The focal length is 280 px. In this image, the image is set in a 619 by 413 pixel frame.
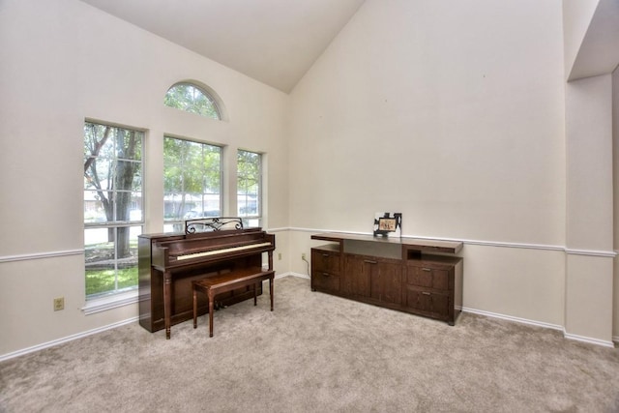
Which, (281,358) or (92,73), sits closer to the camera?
(281,358)

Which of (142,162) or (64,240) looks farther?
(142,162)

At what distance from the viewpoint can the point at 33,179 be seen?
7.72 feet

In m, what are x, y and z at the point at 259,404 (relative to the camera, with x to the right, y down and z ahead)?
(-0.30, 1.21, 1.73)

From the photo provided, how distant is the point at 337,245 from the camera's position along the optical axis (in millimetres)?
4043

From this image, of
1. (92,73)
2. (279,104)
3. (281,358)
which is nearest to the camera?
(281,358)

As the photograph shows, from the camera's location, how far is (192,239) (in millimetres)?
2814

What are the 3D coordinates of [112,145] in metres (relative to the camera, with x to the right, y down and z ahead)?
(-2.00, -0.62, 2.89)

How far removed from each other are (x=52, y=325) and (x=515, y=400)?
11.6 ft

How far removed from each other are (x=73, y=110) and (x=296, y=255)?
3309 millimetres

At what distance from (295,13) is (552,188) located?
3424mm

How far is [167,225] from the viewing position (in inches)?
129

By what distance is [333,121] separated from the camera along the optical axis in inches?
166

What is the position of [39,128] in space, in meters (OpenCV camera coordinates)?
(-2.26, -0.66, 2.37)

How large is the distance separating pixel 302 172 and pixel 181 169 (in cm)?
186

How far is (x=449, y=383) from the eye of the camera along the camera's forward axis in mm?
1911

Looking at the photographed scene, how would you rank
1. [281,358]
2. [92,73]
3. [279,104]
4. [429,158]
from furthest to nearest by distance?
[279,104] > [429,158] > [92,73] > [281,358]

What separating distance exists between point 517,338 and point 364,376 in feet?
5.22

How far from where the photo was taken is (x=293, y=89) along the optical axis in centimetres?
467

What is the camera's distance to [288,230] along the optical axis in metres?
4.76

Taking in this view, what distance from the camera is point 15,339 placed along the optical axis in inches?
89.4

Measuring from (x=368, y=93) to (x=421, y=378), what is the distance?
10.9ft

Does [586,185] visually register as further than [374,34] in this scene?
No
